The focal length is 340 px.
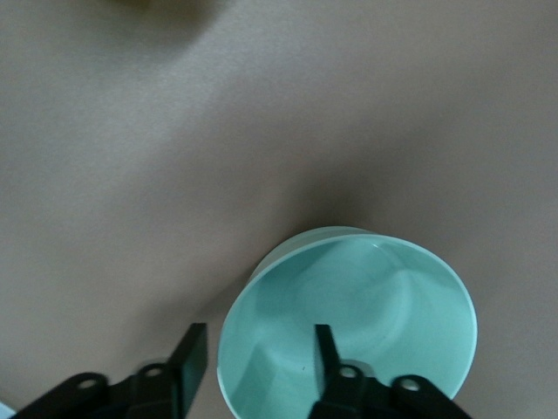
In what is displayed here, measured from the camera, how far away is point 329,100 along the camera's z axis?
160mm

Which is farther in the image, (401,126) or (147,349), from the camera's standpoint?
(147,349)

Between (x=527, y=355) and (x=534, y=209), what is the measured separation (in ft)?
0.332

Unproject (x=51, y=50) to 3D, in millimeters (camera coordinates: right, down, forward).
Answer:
(-99, -70, 144)

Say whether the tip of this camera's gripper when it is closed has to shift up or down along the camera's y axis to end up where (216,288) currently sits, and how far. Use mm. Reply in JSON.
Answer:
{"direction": "up", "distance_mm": 21}

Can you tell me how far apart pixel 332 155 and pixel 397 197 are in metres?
0.042

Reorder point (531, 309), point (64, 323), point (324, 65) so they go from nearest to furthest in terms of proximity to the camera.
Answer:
point (324, 65)
point (64, 323)
point (531, 309)

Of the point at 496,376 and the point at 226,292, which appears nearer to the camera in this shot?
the point at 226,292

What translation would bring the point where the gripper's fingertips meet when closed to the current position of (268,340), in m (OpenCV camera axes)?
(0.003, 0.012, 0.032)

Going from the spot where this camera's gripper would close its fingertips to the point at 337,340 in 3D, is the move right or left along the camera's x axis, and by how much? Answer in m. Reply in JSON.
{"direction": "right", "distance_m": 0.044}

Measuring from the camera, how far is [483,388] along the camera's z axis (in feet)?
0.730

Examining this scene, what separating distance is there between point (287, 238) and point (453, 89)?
4.36 inches

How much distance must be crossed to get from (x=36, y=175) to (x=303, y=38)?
14.0 cm

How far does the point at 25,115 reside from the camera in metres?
0.151

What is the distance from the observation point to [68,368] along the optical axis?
0.191 metres

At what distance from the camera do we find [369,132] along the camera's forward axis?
0.166 meters

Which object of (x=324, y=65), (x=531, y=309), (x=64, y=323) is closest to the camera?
(x=324, y=65)

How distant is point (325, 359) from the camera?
127 millimetres

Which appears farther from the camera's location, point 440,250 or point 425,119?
point 440,250

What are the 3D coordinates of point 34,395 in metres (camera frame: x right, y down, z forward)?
(-0.143, 0.106, 0.194)

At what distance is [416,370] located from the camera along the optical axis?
0.598 feet

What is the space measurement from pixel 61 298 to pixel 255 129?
0.446ft

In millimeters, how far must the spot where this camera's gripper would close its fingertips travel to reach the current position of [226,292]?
35

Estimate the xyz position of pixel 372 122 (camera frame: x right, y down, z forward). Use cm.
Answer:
(4.5, -4.4, 16.5)

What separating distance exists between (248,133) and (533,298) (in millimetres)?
197

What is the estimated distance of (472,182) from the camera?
7.04 inches

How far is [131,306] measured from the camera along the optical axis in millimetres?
183
